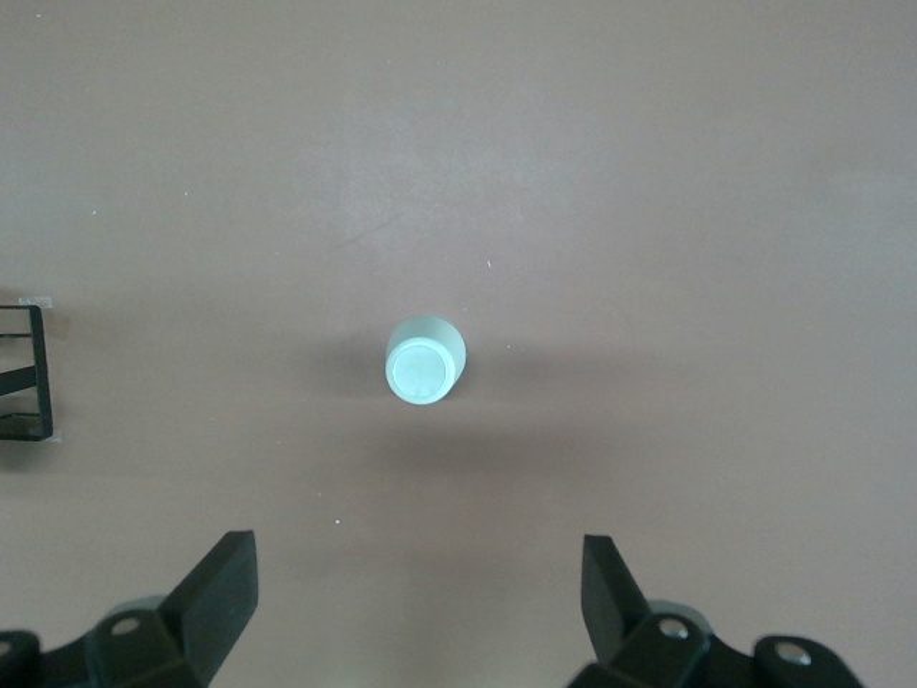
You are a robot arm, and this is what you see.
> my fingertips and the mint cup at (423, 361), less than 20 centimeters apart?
no
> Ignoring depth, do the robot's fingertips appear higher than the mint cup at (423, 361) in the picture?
no
